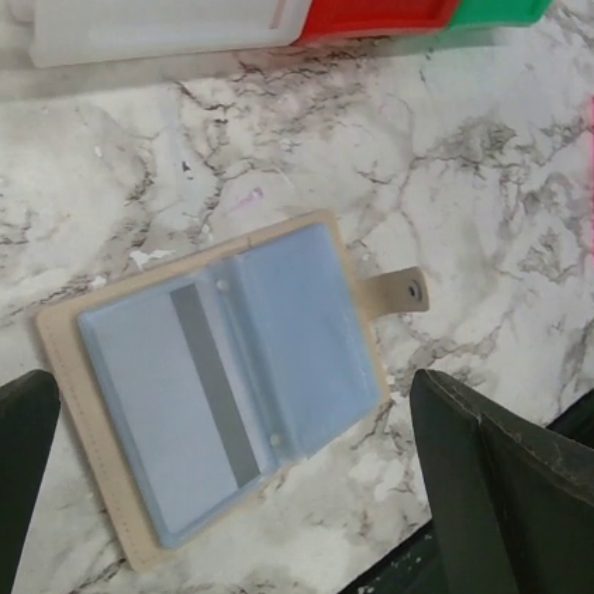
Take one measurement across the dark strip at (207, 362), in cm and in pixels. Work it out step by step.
Physical size ≈ 8.6 cm
Edge pixels: (181, 287), (250, 482)
Apparent size = √((250 − 181)² + (482 − 287)²) = 207 px
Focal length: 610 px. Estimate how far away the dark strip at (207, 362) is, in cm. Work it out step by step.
Depth = focal length × physical size / apparent size = 610 × 8.6 / 207 = 25.3 cm
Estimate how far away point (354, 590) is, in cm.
30.0
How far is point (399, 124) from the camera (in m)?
0.354
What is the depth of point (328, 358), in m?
0.283
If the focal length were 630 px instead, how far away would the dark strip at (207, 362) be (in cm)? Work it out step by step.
Depth = focal length × physical size / apparent size = 630 × 8.6 / 207 = 26.2 cm
